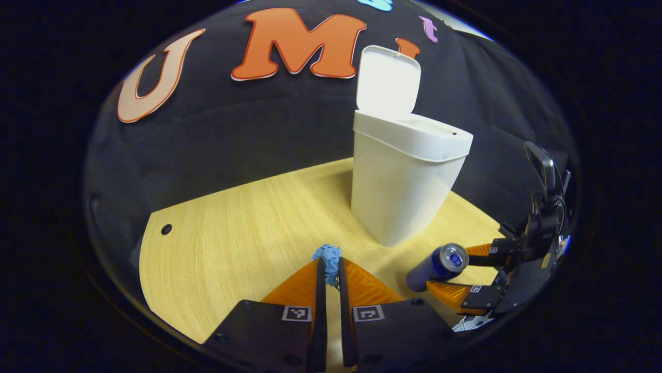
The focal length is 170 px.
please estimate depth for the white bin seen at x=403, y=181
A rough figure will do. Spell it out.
two hundred thirty-four millimetres

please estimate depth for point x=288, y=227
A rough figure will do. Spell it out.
three hundred eighty-nine millimetres

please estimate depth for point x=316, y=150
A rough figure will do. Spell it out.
five hundred forty-four millimetres

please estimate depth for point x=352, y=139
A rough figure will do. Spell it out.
five hundred seventy-six millimetres

